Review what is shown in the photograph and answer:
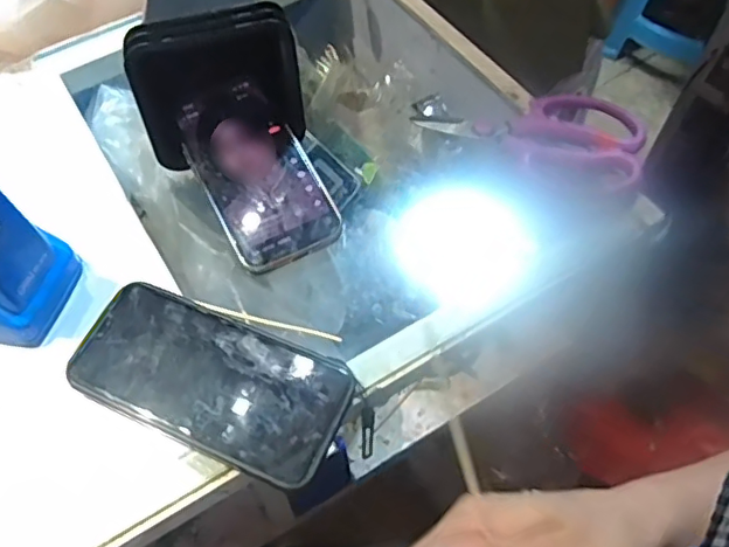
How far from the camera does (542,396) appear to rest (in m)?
1.117

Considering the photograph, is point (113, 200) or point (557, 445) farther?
point (557, 445)

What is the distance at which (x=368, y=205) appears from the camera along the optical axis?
53.1cm

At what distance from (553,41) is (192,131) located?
0.474m

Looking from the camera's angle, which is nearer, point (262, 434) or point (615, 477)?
point (262, 434)

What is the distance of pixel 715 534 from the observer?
0.889 feet

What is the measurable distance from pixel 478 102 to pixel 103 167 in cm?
29.9

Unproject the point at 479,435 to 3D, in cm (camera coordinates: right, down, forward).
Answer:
(19.4, 27.5, 111.9)

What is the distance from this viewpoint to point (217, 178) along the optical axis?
0.435 meters

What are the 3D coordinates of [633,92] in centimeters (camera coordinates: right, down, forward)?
(65.4, -44.0, 162.6)

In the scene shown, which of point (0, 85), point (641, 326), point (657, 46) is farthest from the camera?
point (657, 46)

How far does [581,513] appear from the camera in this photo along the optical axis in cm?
28.2

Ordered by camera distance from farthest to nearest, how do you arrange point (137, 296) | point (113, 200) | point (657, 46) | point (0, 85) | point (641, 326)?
point (657, 46) → point (641, 326) → point (0, 85) → point (113, 200) → point (137, 296)

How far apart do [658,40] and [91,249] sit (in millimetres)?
1553

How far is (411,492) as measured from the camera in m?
1.039

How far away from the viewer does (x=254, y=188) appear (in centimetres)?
43.3

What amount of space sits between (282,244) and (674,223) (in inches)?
27.08

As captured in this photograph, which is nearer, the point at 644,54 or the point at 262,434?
the point at 262,434

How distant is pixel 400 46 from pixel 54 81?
30.1cm

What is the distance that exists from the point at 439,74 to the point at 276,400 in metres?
0.338

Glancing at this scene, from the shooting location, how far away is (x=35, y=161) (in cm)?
49.2

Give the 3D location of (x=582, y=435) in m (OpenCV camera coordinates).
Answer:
(0.359, 0.268, 1.101)

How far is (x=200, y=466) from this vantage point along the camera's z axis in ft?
1.173
